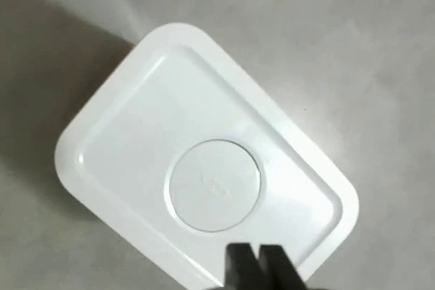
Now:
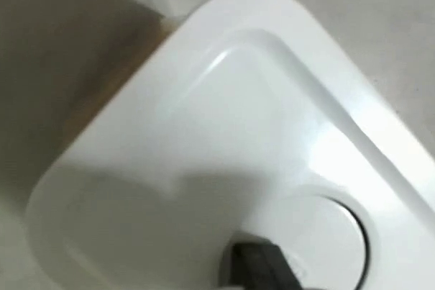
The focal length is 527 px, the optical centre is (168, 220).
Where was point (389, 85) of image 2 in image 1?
[296, 90]
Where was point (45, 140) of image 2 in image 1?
[48, 135]
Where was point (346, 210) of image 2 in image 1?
[238, 149]
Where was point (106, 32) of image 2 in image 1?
[91, 56]
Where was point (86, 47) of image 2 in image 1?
[76, 67]
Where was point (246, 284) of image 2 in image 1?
on the gripper
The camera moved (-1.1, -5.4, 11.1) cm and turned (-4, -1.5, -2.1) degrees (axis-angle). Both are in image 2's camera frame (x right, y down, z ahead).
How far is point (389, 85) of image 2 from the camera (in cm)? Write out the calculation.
In image 1: (296, 90)
Lens distortion: small
Corrected for the turn = (296, 90) rotated by (4, 1.5, 2.1) degrees = (319, 54)
Disparity in x = 319 - 389 = -70 px
Pixels from centre = 319 - 168 = 151 px
Depth = (focal length * move right - pixels from centre * move ahead) / disparity = (527 * (-1.1) - 151 * 11.1) / (-70) = (-579.7 - 1676.1) / (-70) = -2255.8 / (-70) = 32.2 cm
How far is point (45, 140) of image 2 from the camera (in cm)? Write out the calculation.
In image 1: (48, 135)
Lens distortion: small
Corrected for the turn = (48, 135) rotated by (4, 1.5, 2.1) degrees = (65, 93)
Disparity in y = 93 - 140 = -47 px
Pixels from centre = 93 - 220 = -127 px
Depth = (focal length * move down - pixels from centre * move ahead) / disparity = (527 * (-5.4) - (-127) * 11.1) / (-47) = (-2845.8 - (-1409.7)) / (-47) = -1436.1 / (-47) = 30.6 cm
